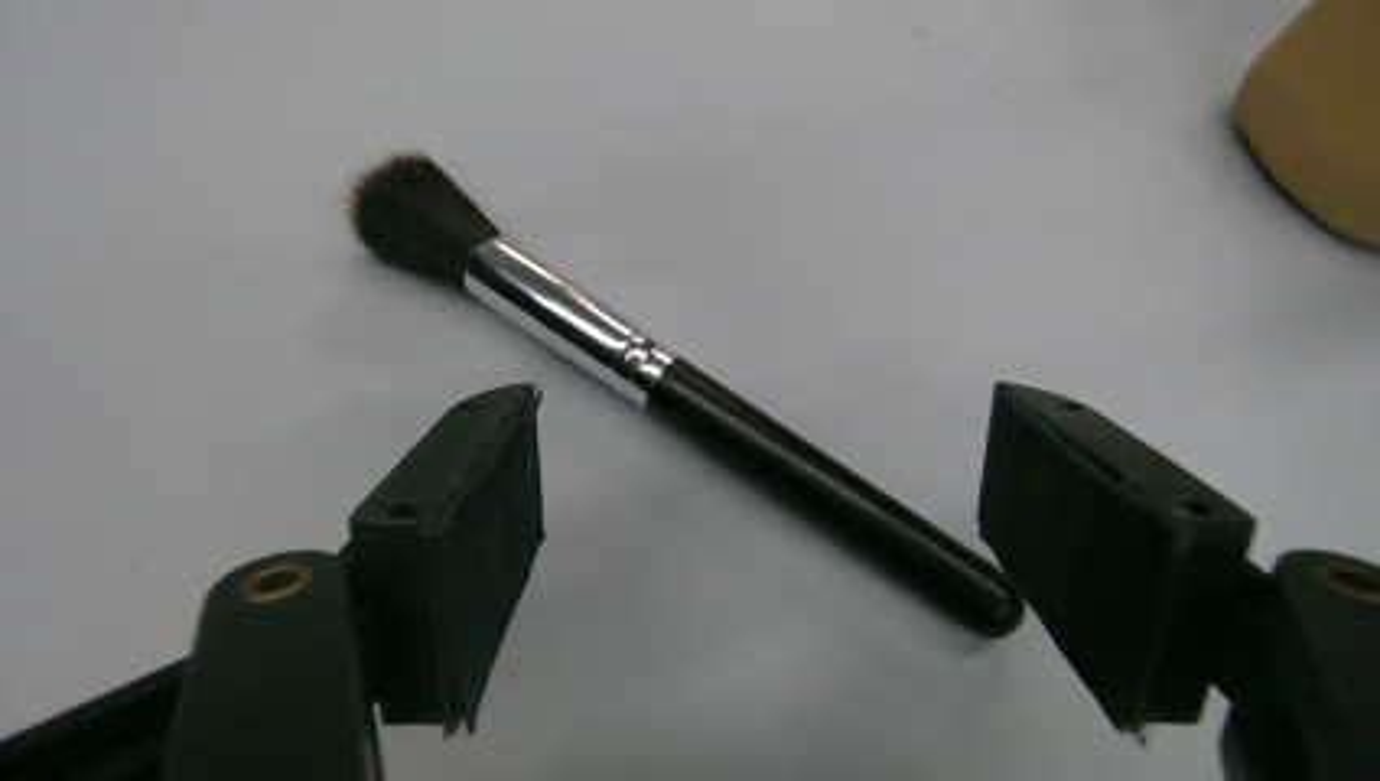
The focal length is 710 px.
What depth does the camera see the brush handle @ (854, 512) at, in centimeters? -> ~12.4 centimeters
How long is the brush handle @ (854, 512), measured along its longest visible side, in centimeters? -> ~7.4 centimeters
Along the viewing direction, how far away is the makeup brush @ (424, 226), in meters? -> ~0.142 meters
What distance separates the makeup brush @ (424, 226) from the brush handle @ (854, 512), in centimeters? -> ~10.1 centimeters
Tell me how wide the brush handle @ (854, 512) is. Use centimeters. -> ~1.1 centimeters
